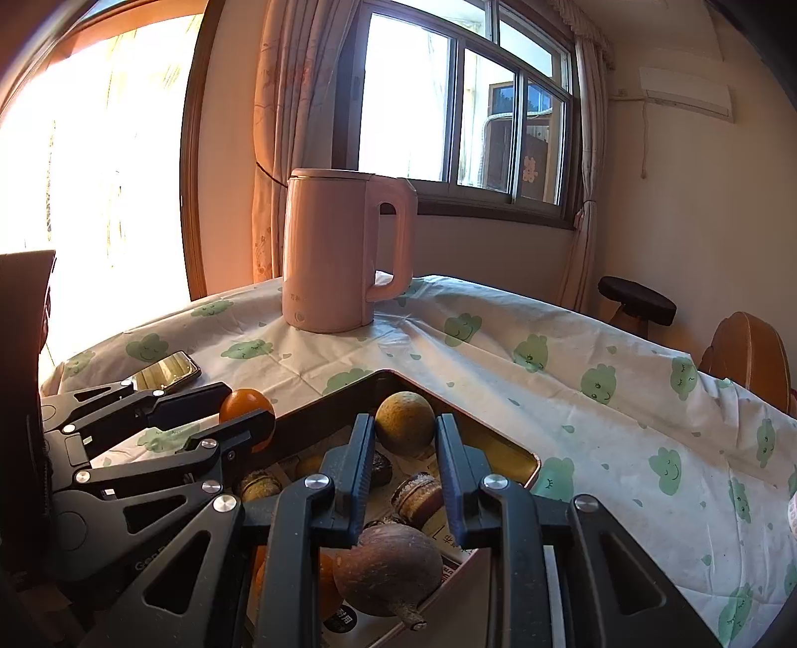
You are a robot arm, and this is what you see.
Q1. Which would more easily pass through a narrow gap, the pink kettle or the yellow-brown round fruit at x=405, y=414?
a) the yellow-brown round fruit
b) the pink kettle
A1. a)

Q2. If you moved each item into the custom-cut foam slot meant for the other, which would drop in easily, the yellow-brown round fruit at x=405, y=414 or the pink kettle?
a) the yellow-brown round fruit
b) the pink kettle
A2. a)

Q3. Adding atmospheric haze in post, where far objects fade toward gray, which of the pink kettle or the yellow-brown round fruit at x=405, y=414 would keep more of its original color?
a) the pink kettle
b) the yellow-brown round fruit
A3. b)

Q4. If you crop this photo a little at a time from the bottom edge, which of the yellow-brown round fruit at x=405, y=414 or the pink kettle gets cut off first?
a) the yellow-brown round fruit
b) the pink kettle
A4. a)

